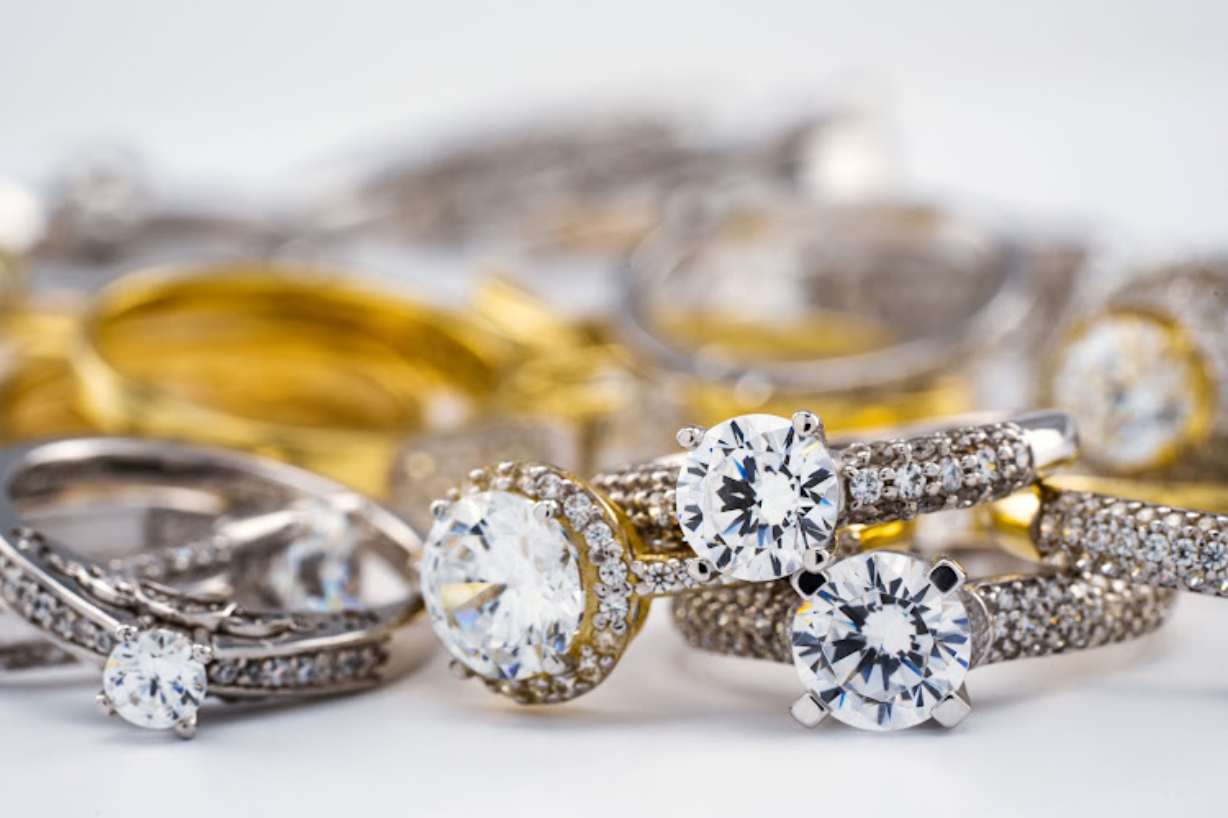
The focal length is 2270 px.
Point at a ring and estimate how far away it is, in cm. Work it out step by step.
Position in the image: (911, 629)
Opposite edges: (690, 643), (1171, 609)
Apparent span = √((1171 - 690)² + (643 - 609)²) = 482 px
Physical span ≈ 1.9 cm
Depth = focal length × physical span / apparent span = 2270 × 1.9 / 482 = 8.9 cm
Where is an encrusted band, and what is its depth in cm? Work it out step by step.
Position in the image: (1002, 632)
Opposite edges: (678, 622), (1169, 607)
Apparent span = √((1169 - 678)² + (622 - 607)²) = 491 px
Physical span ≈ 2.1 cm
Depth = focal length × physical span / apparent span = 2270 × 2.1 / 491 = 9.7 cm
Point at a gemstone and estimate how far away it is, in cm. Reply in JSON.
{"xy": [501, 584], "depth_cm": 9.3}
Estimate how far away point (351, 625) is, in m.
0.097
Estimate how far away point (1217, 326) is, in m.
0.117
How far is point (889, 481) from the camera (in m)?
0.090
